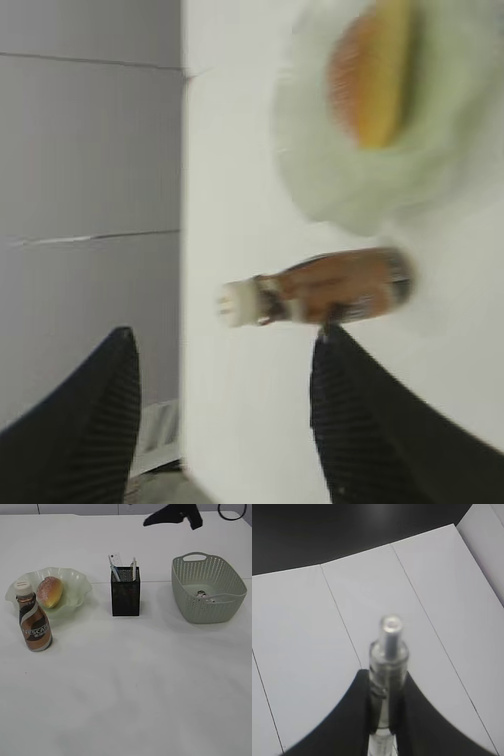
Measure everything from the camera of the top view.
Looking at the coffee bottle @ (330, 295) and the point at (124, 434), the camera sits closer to the point at (124, 434).
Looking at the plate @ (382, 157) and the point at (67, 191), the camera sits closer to the plate @ (382, 157).
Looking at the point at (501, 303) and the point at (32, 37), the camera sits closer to the point at (501, 303).
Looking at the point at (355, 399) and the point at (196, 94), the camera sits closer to the point at (355, 399).
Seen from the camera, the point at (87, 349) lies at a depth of one hundred twenty-six centimetres.
